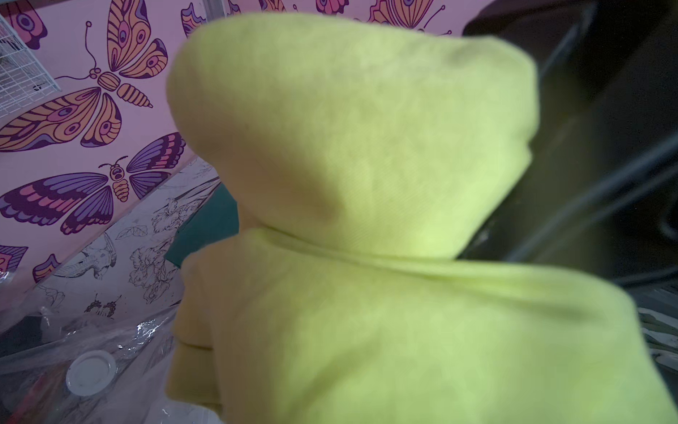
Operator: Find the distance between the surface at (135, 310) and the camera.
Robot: 17.6 inches
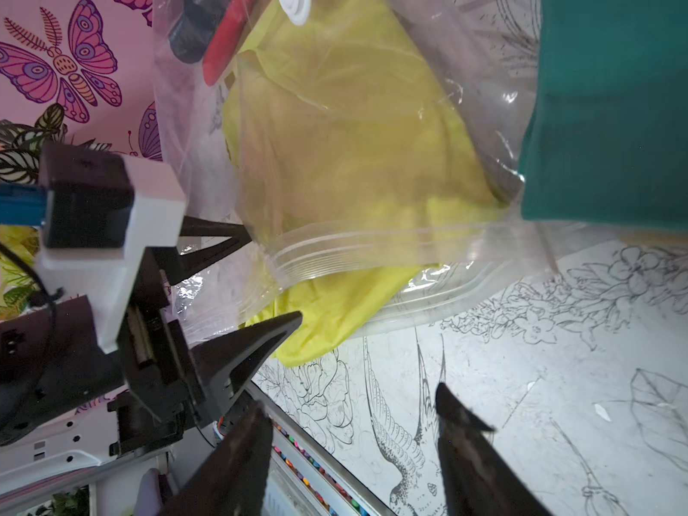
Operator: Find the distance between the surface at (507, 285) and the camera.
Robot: 7.3 inches
